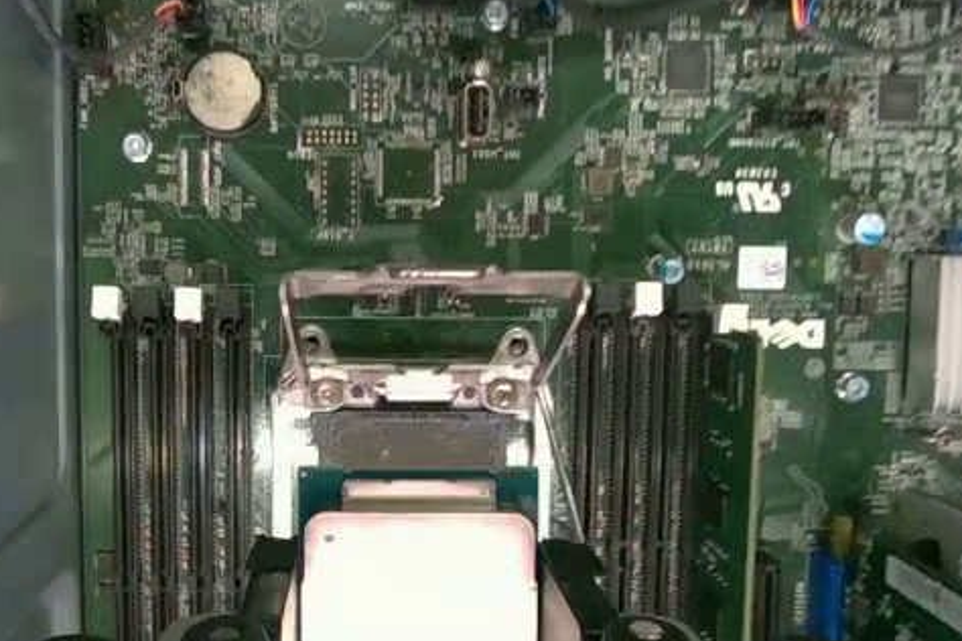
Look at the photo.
Suppose we store range-from-camera for the round coin battery at <218, 92> and the cpu. Which gets the maximum of the two ranges, the cpu or the round coin battery at <218, 92>? Answer in JSON.

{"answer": "the round coin battery"}

To help someone find the round coin battery at <218, 92>, should I tell them to look left of the cpu in the image? Answer in JSON.

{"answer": "yes"}

Working rightmost-first in the camera view, which should be grasped before the other, the round coin battery at <218, 92> or the cpu? Answer in JSON.

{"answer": "the cpu"}

If someone said the round coin battery at <218, 92> is farther from the camera than the cpu, would they be wrong or right? Answer in JSON.

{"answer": "right"}

Which has less clearance from the photo's bottom edge, the cpu or the round coin battery at <218, 92>? Answer in JSON.

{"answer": "the cpu"}

